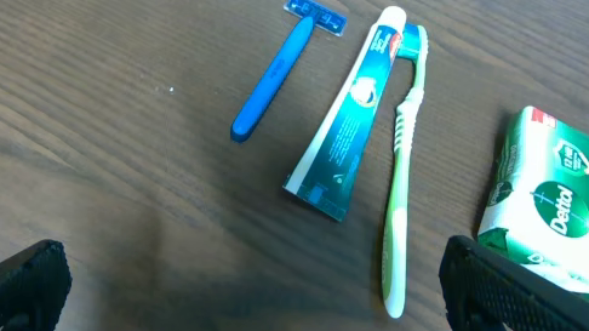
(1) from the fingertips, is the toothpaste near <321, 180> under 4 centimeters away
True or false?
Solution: False
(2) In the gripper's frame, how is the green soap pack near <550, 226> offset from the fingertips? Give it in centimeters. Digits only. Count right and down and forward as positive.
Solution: (+14.4, +5.3, +7.1)
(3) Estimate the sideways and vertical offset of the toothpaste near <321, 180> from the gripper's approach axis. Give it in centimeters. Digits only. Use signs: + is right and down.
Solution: (+3.9, +4.2)
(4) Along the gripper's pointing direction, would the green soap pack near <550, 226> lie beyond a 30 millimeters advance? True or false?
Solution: True
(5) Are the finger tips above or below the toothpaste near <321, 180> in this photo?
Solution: Below
